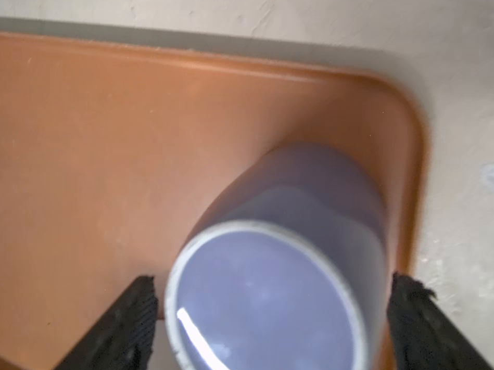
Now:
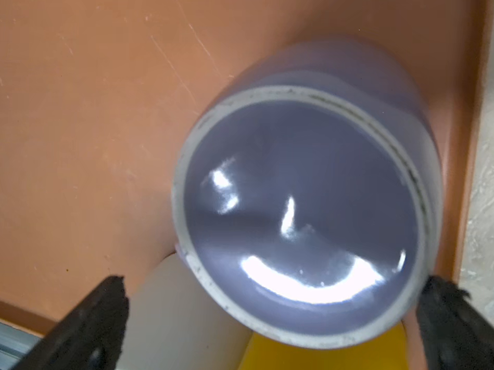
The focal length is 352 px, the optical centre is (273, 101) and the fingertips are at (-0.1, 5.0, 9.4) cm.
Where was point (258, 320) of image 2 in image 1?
out of view
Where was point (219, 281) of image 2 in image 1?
out of view
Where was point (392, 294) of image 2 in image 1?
out of view
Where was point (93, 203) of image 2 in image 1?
[82, 263]
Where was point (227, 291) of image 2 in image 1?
out of view
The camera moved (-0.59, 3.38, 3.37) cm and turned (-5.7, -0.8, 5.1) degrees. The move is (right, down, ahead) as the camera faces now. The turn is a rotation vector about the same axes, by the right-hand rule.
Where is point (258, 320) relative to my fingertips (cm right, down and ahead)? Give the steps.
Match in image 1: out of view, so can't triangulate
Estimated depth ≈ 10.1 cm
Right of the camera ≈ -0.4 cm
Down from the camera ≈ 5.9 cm
From the fingertips = (right, down, depth) - fingertips = (-0.4, 5.9, 10.1) - (-0.1, 5.0, 9.4) = (-0.3, 0.9, 0.7) cm
Between the fingers? maybe
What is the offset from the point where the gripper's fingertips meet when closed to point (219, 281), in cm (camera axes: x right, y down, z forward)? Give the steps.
Match in image 1: out of view, so can't triangulate
Estimated depth ≈ 10.5 cm
Right of the camera ≈ -1.6 cm
Down from the camera ≈ 5.0 cm
From the fingertips = (right, down, depth) - fingertips = (-1.6, 5.0, 10.5) - (-0.1, 5.0, 9.4) = (-1.5, 0.0, 1.1) cm
Between the fingers? maybe
